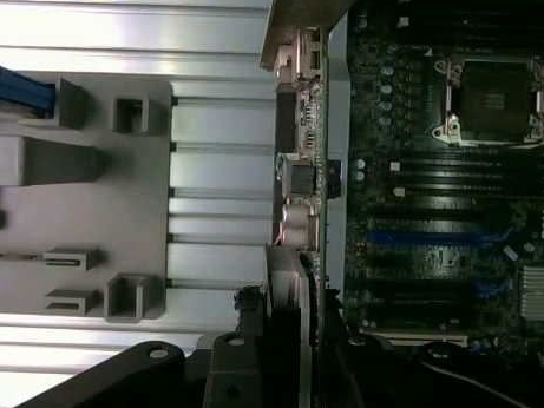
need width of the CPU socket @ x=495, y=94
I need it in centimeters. Just about 8.1 cm.
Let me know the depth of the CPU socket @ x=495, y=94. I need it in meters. Estimated at 0.381 m.
